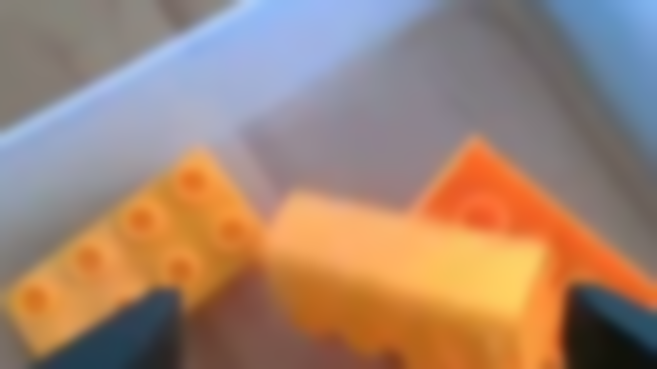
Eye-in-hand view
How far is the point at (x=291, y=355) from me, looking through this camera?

21.2cm

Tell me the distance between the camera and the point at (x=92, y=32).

22.8cm

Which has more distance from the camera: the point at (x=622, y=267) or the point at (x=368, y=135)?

The point at (x=368, y=135)

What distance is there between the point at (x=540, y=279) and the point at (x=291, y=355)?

7.7cm

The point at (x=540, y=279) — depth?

16.6cm

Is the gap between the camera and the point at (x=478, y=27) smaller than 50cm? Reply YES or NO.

YES

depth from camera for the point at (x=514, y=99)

23.1cm

